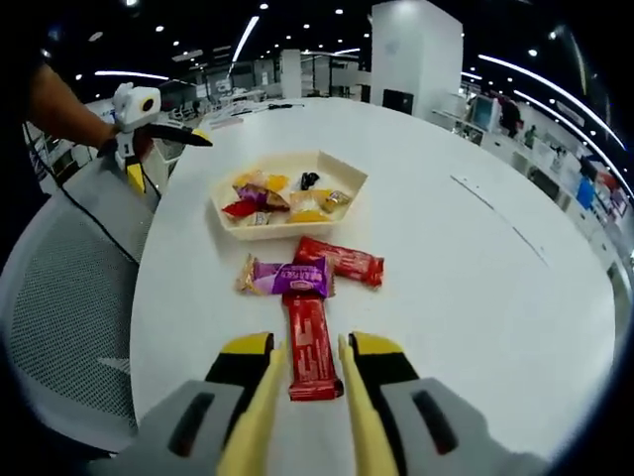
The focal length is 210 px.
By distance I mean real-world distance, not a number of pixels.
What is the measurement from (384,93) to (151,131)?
2.855 meters

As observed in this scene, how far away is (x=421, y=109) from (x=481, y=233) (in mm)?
2780

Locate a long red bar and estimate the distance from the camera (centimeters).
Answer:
(310,345), 13.2 centimeters

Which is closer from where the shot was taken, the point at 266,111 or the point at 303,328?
the point at 303,328

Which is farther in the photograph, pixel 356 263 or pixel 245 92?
pixel 245 92

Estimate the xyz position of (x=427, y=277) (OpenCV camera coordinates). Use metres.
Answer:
(0.119, 0.036, 0.191)

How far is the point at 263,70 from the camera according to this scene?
4.460 metres

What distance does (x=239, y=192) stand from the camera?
0.853ft

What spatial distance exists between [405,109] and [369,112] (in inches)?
72.14

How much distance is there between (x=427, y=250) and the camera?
0.713 feet

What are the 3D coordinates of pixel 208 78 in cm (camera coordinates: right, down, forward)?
(-310.0, -486.7, 414.9)

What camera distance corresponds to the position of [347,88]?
15.398 feet

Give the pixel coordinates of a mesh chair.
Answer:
(69, 297)

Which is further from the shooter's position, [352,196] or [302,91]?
[302,91]

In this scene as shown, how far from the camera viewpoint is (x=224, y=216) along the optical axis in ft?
0.739

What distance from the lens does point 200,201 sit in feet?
0.984

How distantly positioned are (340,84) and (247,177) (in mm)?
6285

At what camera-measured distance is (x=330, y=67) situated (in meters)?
4.369

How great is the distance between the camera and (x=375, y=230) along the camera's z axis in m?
0.242
